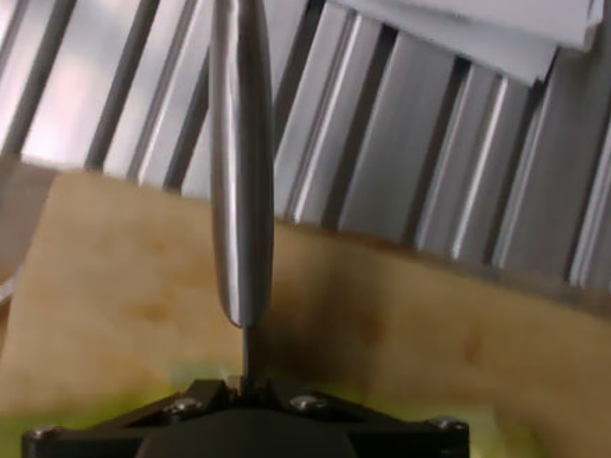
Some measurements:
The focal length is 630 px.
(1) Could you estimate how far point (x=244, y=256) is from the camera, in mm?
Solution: 166 mm.
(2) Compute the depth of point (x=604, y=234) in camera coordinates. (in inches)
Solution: 12.8 in.
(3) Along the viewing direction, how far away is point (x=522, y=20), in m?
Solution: 0.314 m.
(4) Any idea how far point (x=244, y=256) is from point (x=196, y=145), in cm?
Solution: 15.3 cm.
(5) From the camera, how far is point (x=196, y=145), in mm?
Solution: 306 mm.
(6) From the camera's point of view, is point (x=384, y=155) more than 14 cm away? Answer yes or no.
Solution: Yes.
